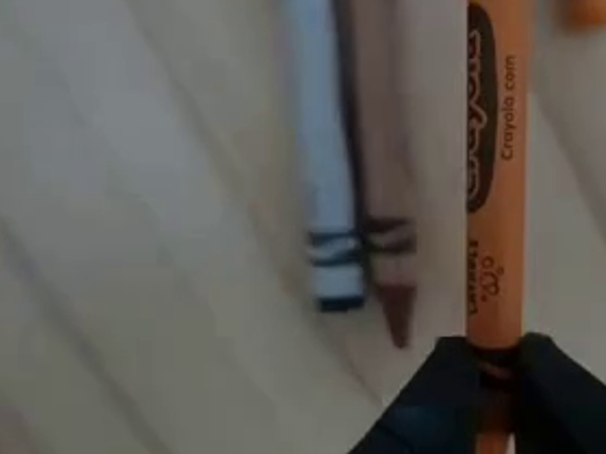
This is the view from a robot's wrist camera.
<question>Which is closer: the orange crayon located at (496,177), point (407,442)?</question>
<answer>point (407,442)</answer>
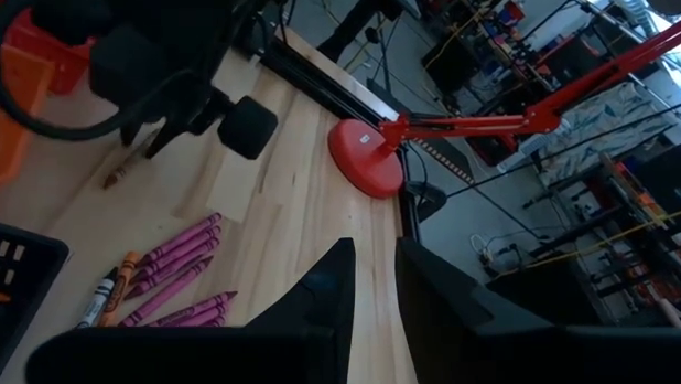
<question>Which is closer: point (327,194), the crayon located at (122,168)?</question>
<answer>crayon located at (122,168)</answer>
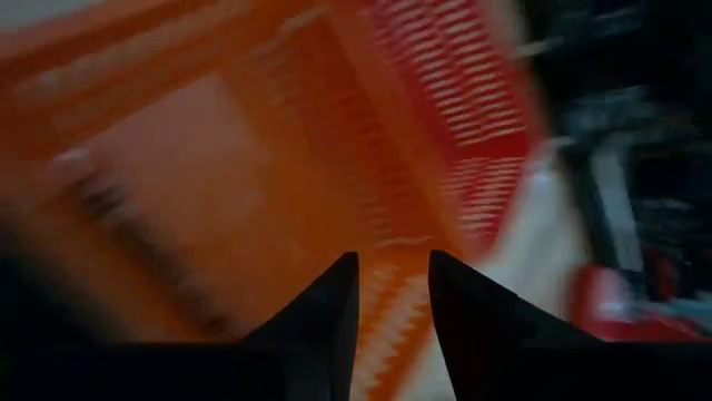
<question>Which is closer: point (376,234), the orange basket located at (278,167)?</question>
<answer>orange basket located at (278,167)</answer>
